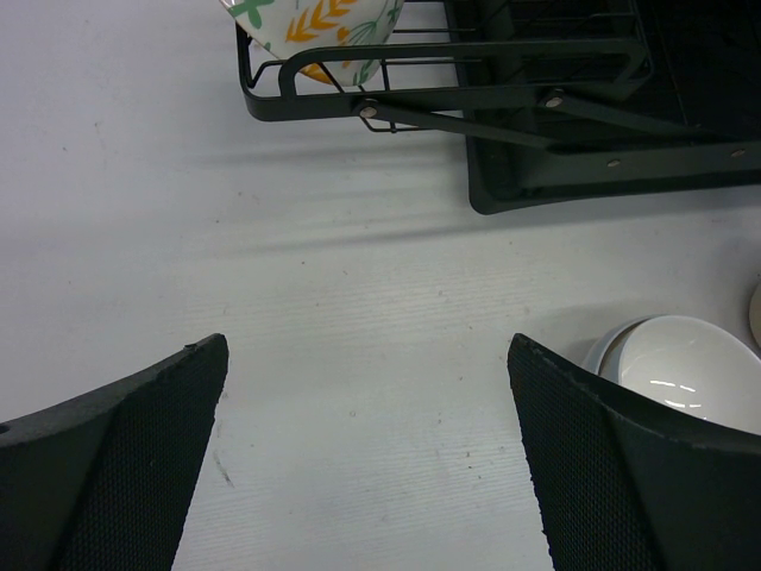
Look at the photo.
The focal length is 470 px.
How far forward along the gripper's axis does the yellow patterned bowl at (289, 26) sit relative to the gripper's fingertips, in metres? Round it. 0.14
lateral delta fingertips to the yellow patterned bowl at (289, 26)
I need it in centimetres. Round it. left by 3
